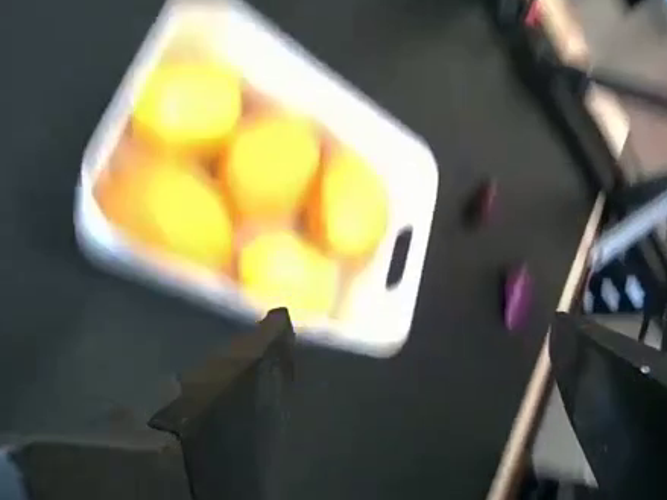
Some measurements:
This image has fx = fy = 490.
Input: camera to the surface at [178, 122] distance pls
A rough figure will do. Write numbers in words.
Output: two hundred seventy-six millimetres
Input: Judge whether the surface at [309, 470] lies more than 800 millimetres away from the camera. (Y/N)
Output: N
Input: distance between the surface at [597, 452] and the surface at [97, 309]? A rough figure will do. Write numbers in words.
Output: two hundred sixty-seven millimetres
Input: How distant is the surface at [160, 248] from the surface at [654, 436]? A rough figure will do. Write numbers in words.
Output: two hundred thirty-seven millimetres
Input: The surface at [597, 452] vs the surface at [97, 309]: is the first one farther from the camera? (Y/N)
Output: N
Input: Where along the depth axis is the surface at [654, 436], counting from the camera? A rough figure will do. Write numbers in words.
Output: sixty-eight millimetres
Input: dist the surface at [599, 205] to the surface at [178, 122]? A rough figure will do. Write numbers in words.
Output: six hundred three millimetres
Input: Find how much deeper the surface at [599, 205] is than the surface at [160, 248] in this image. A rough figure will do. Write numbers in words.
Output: four hundred four millimetres
